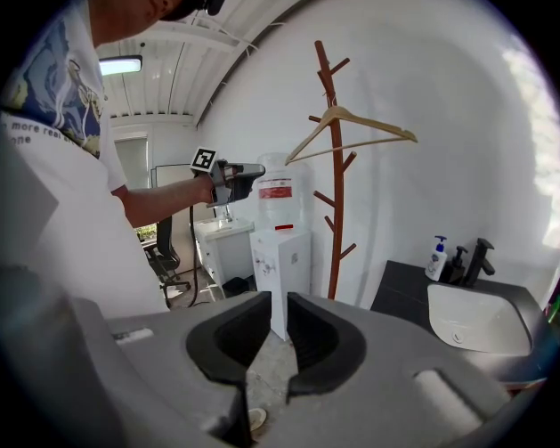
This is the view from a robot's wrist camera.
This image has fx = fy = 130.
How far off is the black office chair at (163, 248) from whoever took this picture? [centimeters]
126.4 cm, roughly.
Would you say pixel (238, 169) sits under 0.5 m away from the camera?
yes
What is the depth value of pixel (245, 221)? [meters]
Approximately 1.463 m.
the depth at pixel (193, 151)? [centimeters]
It's about 222.5 cm away.
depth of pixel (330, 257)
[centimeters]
78.3 cm, roughly.
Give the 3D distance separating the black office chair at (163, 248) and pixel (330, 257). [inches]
It comes to 68.8 in.
